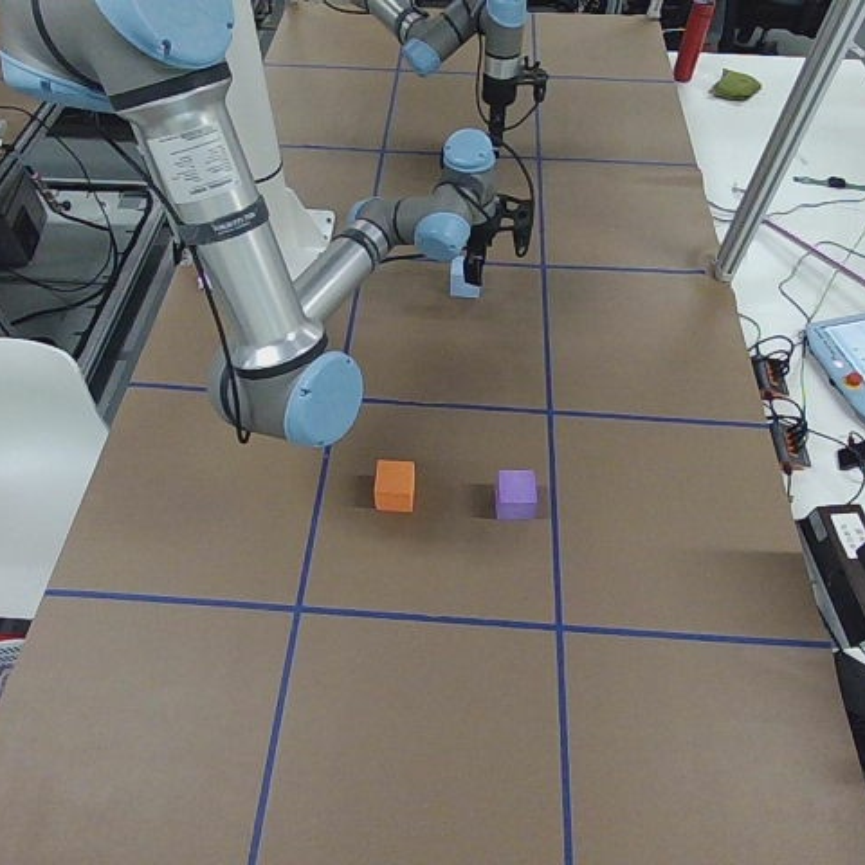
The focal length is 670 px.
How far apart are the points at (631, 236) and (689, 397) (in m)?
0.457
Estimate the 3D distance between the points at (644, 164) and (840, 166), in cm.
63.4
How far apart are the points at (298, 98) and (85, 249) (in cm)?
120.0
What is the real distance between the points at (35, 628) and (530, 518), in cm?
78.2
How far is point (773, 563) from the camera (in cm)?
106.3
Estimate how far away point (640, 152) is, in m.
1.711
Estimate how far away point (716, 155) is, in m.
1.873
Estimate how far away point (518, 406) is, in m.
1.239
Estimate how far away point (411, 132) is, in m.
1.757
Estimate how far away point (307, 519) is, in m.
1.105
